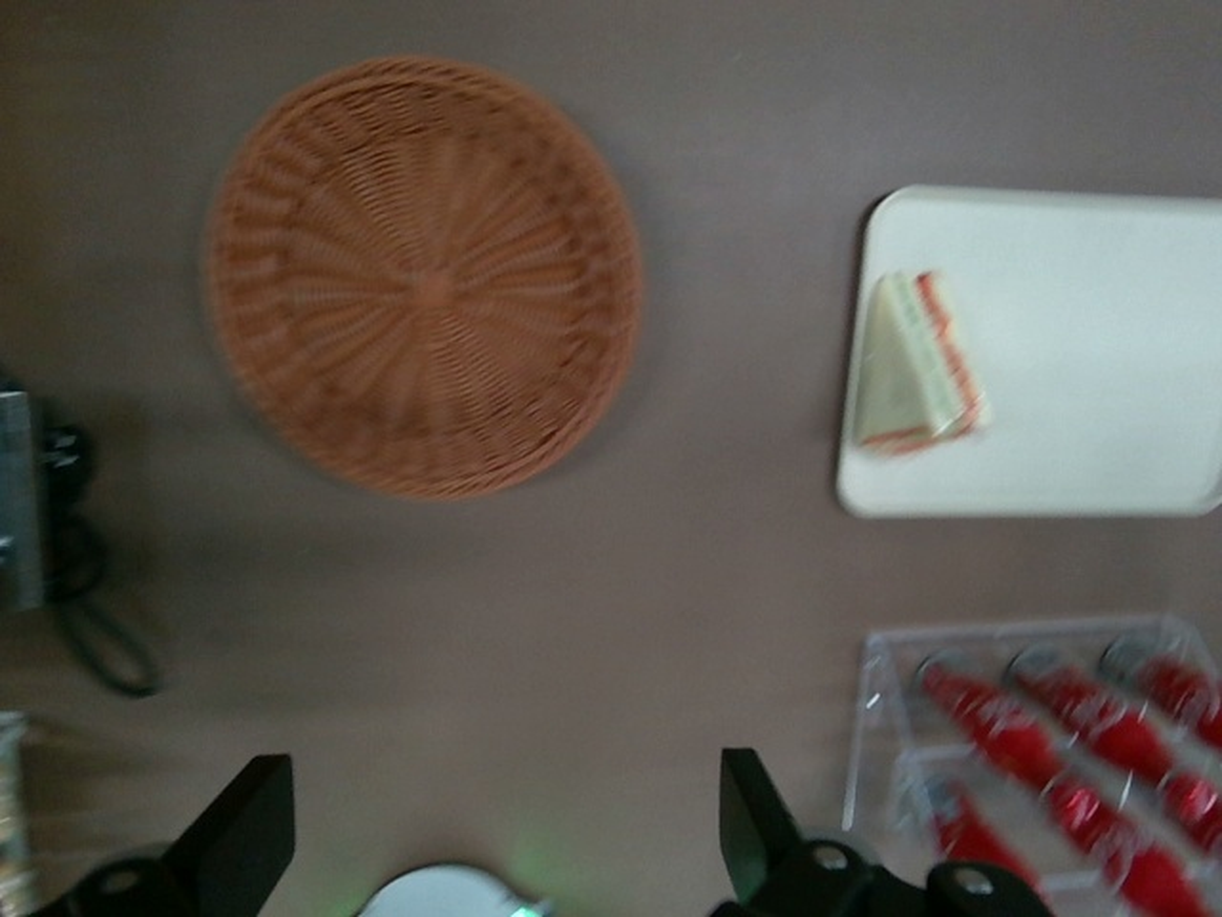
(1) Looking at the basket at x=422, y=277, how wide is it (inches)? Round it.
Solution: Approximately 11 inches.
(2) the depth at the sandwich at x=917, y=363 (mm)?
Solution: Depth: 558 millimetres.
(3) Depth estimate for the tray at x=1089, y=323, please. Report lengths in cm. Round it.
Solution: Looks like 62 centimetres.
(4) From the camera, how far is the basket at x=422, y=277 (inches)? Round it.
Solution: 21 inches or so.
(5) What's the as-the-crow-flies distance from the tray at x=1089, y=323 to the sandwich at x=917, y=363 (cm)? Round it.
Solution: It's about 18 centimetres.
